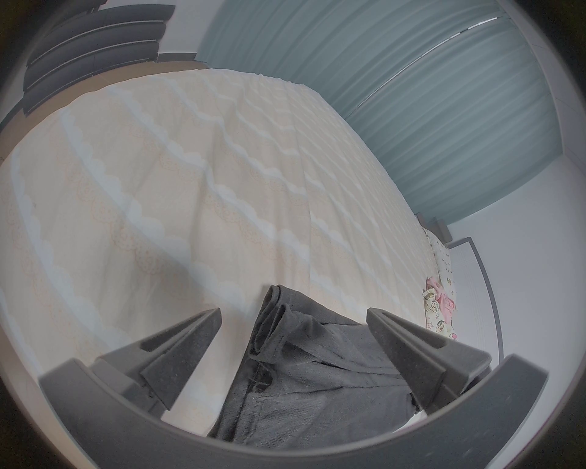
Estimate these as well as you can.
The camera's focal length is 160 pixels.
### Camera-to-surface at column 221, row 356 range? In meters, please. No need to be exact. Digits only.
0.09

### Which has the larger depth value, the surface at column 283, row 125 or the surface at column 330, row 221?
surface at column 283, row 125

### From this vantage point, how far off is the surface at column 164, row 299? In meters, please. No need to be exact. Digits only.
0.08

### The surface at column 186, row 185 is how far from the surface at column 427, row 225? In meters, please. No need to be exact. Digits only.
2.24

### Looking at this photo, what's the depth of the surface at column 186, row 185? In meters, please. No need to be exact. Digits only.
0.12

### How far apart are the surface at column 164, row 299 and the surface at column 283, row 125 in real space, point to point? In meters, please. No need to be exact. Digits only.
0.35

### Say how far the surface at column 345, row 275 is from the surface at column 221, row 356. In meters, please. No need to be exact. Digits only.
0.18

